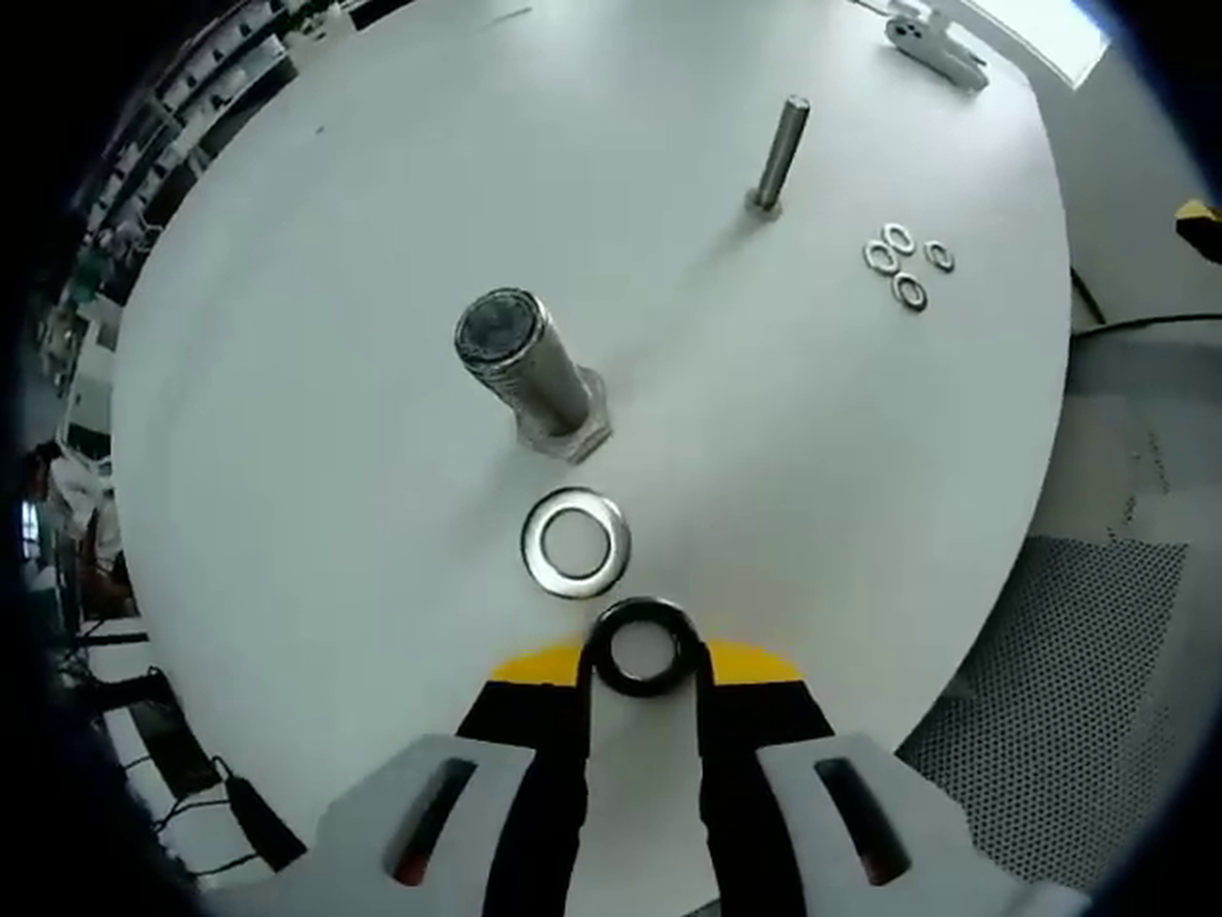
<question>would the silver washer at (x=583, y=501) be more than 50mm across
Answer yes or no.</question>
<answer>No</answer>
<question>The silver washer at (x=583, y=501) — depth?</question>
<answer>133mm</answer>
